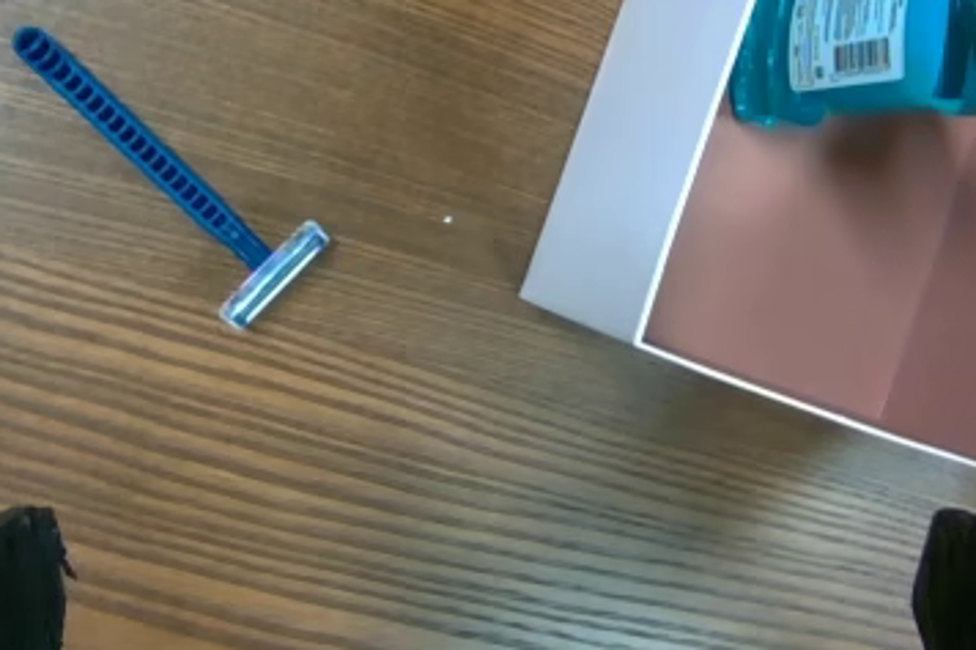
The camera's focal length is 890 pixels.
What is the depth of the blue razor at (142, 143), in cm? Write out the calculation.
True span ≈ 11.3 cm
Endpoints: (27, 28), (285, 286)
Span in the image = √((285 − 27)² + (286 − 28)²) = 365 px
Depth = focal length × true span / span in the image = 890 × 11.3 / 365 = 27.6 cm
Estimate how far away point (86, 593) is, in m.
0.298
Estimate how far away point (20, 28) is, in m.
0.278
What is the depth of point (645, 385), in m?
0.361
